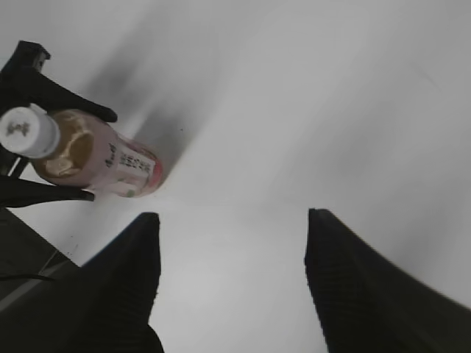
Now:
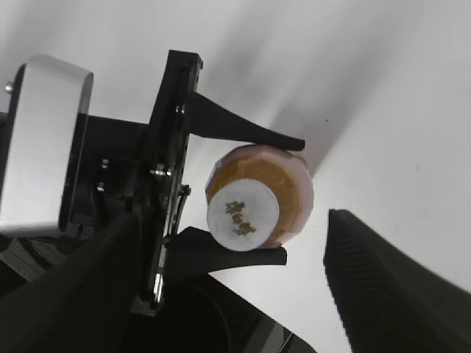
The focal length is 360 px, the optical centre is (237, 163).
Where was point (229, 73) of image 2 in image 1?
[107, 89]
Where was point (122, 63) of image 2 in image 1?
hidden
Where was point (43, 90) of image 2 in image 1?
out of view
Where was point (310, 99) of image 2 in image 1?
[170, 113]
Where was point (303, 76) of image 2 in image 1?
[165, 94]
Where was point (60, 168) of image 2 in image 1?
out of view
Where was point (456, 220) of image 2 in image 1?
[275, 212]
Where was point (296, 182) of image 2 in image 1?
[91, 131]
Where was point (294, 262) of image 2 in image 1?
hidden
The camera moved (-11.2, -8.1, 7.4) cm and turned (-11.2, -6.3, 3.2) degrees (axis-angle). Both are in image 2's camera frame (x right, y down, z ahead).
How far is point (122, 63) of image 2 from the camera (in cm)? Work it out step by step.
Same point in image 1: hidden, so can't triangulate
Estimated depth ≈ 39.9 cm
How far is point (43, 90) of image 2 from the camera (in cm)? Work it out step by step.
Same point in image 1: out of view, so can't triangulate
Estimated depth ≈ 14.1 cm
